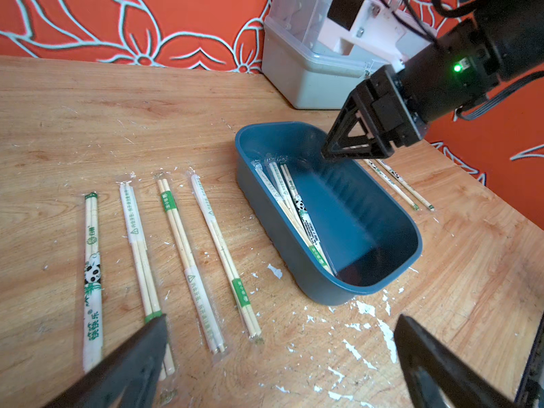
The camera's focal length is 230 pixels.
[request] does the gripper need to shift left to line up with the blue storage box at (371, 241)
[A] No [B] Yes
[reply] A
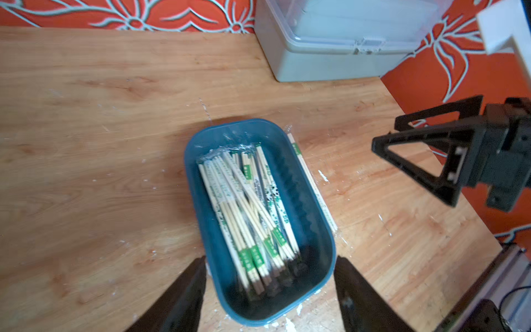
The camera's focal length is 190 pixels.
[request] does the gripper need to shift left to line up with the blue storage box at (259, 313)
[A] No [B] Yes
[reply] B
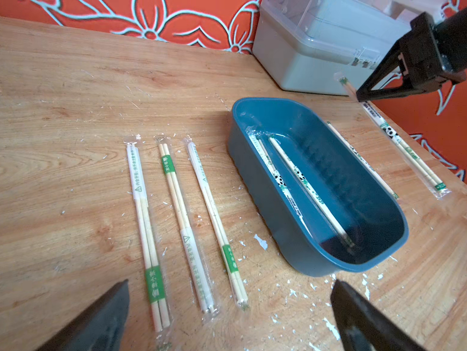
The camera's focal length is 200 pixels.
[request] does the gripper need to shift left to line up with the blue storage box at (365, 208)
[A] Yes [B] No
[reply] B
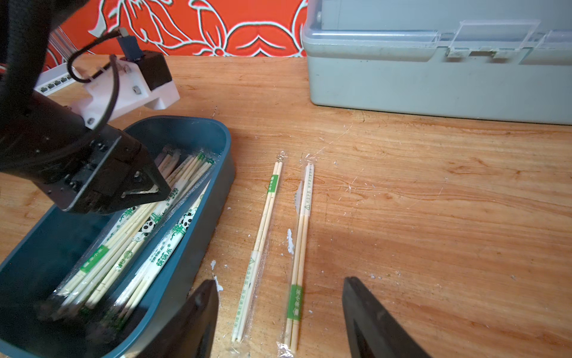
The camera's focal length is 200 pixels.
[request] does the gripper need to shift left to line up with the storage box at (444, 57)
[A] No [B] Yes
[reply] A
